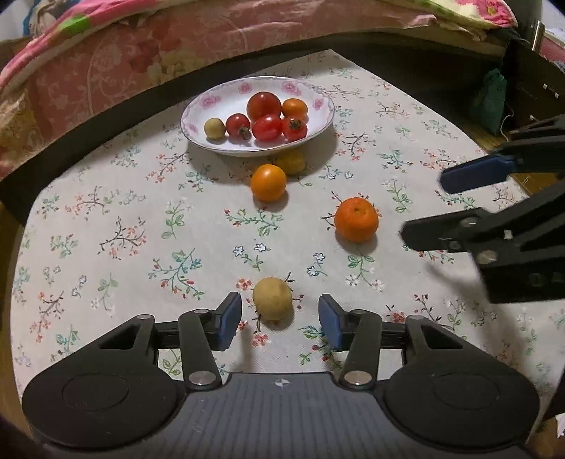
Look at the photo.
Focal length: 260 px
Query: Determine the distance from the point at (x=177, y=304) to the point at (x=235, y=264). Measure in centimetres. Roughly is fine.
Result: About 6 centimeters
Query: depth from camera for the point at (x=95, y=284)
Measure in centimetres. Roughly is fine.
Result: About 19 centimeters
Query: Estimate the distance from the camera to the point at (x=177, y=304). Measure in centimetres. Roughly is fine.
Result: About 19 centimeters
Query: Tell me how far into the scene the point at (x=341, y=335) sits, measured from the camera. Measure in centimetres. Roughly is fine.
Result: About 10 centimeters
Query: Which is further into the scene, the point at (x=210, y=218) or the point at (x=72, y=143)?
Result: The point at (x=72, y=143)
Query: distance the point at (x=341, y=335) and the point at (x=95, y=284)
Measure in centimetres. Roughly is fine.
Result: About 22 centimeters
Query: Let me know the depth of the point at (x=77, y=300). Measure in centimetres. Roughly is fine.
Result: About 18 centimeters
